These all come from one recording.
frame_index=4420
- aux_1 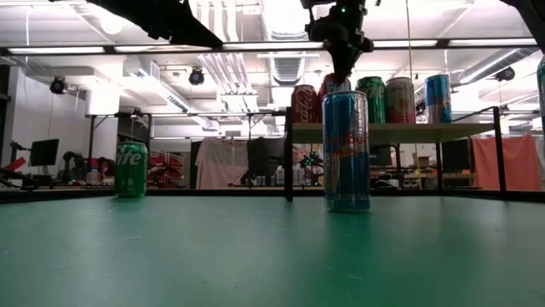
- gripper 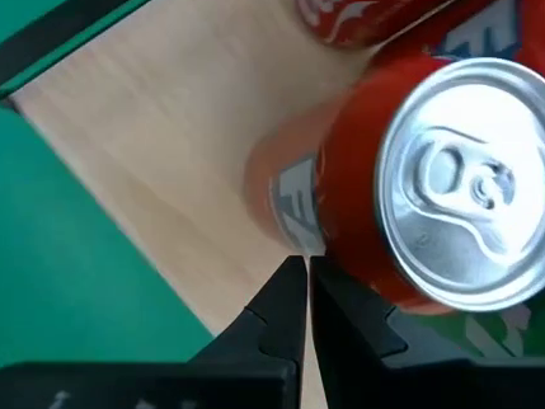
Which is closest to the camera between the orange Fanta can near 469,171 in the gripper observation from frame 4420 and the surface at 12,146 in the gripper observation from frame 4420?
The orange Fanta can near 469,171 in the gripper observation from frame 4420.

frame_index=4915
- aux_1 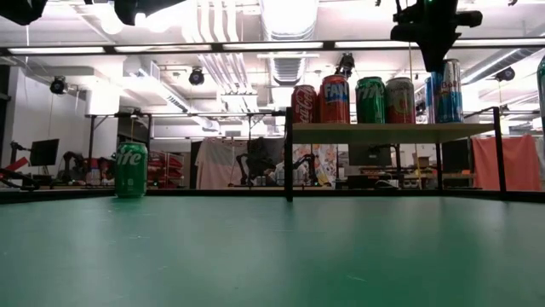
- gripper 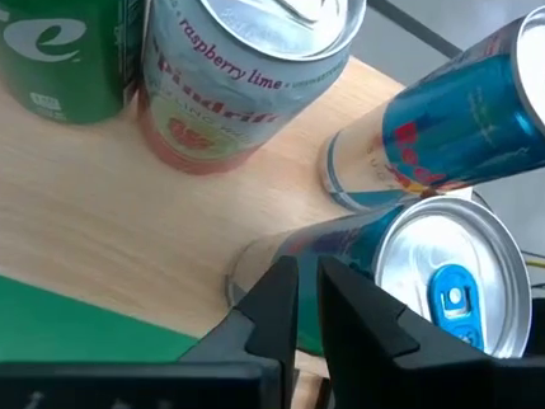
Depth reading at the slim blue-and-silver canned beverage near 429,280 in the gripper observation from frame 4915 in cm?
10.3 centimeters.

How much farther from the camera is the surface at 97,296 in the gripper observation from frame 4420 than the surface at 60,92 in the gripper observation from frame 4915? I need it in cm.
16.6 centimeters.

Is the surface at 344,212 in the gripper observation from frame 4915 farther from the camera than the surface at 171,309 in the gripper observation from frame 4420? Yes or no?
No.

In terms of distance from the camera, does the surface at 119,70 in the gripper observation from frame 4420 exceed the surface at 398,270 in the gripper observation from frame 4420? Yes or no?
Yes.

